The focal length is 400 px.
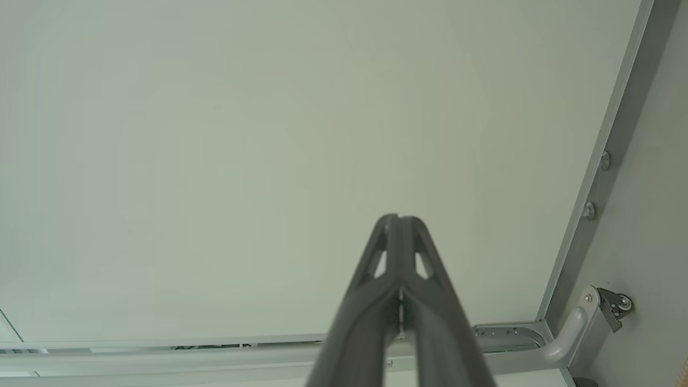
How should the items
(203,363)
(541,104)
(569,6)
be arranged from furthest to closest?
(203,363), (541,104), (569,6)

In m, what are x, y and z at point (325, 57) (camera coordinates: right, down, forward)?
(-0.025, -0.195, 0.580)

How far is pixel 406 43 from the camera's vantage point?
1.853 ft

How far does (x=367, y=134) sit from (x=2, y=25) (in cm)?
51.1

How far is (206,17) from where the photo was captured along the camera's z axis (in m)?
0.551

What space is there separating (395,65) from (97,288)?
2.291ft

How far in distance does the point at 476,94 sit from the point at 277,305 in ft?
1.863

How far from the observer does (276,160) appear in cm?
66.4

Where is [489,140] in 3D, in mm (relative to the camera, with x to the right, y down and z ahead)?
(243, -88, 642)

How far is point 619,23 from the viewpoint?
53.4 centimetres

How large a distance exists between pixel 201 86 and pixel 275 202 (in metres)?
0.221

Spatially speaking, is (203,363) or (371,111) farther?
(203,363)

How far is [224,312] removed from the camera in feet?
2.778

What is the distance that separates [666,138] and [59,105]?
916 mm

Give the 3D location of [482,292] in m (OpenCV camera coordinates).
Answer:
(0.300, 0.215, 0.833)

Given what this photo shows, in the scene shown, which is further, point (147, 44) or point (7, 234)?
point (7, 234)

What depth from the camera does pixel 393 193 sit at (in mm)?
702

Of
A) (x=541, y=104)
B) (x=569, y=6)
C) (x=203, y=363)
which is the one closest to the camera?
(x=569, y=6)

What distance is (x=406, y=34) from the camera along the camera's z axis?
559mm

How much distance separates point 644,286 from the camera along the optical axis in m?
0.622

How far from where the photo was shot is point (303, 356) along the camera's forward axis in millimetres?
832

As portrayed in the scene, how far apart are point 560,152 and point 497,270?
0.281 metres

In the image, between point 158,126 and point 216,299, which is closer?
point 158,126
